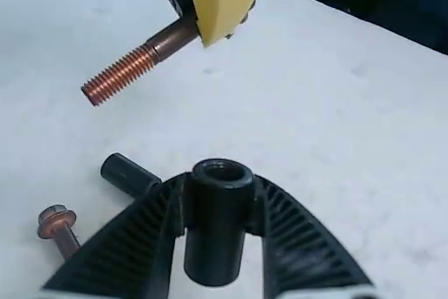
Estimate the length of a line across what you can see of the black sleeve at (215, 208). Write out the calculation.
Actual span ≈ 4.4 cm
Endpoints: (198, 283), (227, 159)
Span in pixels = √((227 - 198)² + (283 - 159)²) = 127 px
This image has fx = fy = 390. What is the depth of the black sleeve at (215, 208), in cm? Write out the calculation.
Depth = focal length · actual span / span in pixels = 390 · 4.4 / 127 = 13.5 cm
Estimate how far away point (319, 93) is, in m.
0.329
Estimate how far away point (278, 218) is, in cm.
10.9
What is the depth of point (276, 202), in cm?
11.7
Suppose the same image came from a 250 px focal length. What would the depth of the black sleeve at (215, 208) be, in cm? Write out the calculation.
Depth = focal length · actual span / span in pixels = 250 · 4.4 / 127 = 8.7 cm
